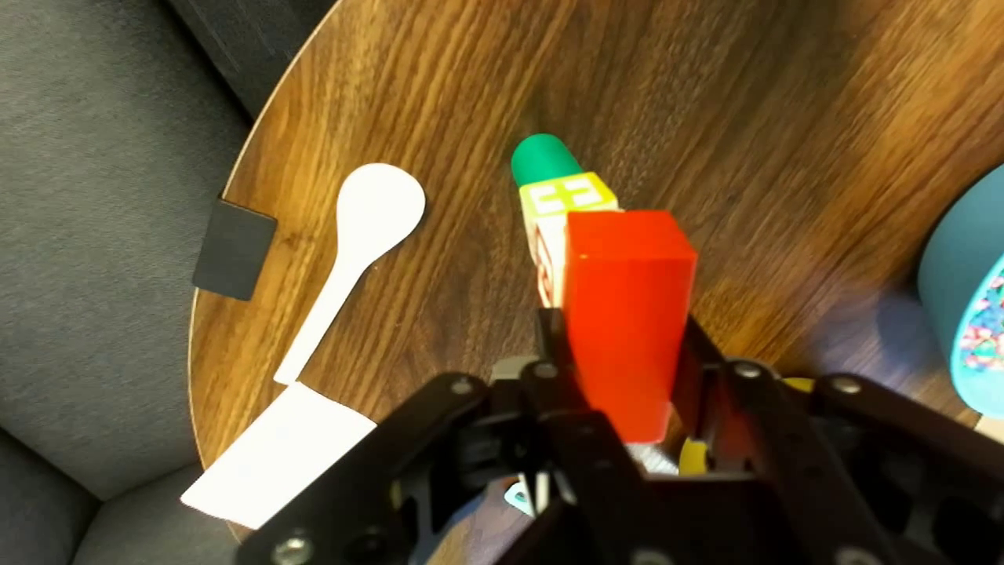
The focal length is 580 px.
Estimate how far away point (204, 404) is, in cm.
32.3
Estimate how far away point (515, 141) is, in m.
0.27
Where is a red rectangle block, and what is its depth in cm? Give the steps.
Position in the image: (632, 256)
Endpoints: (566, 322), (683, 328)
Apparent size = √((683 - 566)² + (328 - 322)²) = 117 px
Real size ≈ 3.0 cm
Depth = focal length · real size / apparent size = 580 · 3.0 / 117 = 14.9 cm
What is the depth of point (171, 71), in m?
0.91
